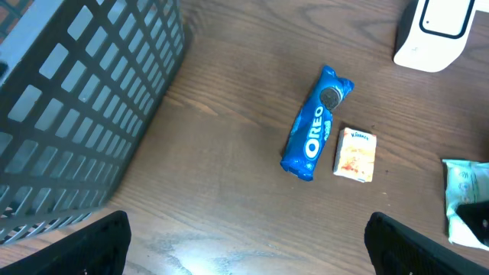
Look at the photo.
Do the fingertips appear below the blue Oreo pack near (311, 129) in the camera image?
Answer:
Yes.
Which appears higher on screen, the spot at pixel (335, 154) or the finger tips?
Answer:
In the picture, the spot at pixel (335, 154) appears higher than the finger tips.
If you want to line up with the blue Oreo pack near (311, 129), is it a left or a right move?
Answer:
Right, that's it.
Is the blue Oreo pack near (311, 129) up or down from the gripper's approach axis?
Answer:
It's down in the gripper's frame.
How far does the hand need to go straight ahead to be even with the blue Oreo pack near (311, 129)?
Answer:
Looks like 0.282 m.
